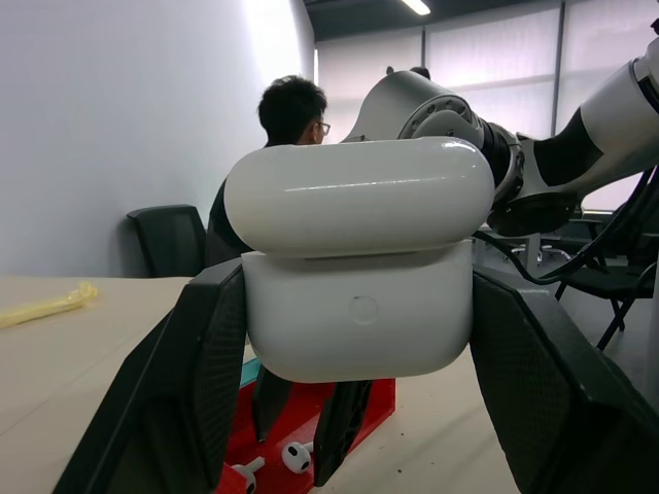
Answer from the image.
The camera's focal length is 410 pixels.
**Estimate depth: the surface at (255, 265). [mm] A rough figure will do. Just the number.**
89

**I want to know how far the surface at (277, 185) is from the camera. [mm] A rough figure will do. Just the number.**
79

**Say the depth of the surface at (224, 376). [mm] A rough figure will do. Just the number.**
74

**I'd like the distance from the camera to the surface at (546, 201). [mm] A rough figure will do. Just the number.**
328

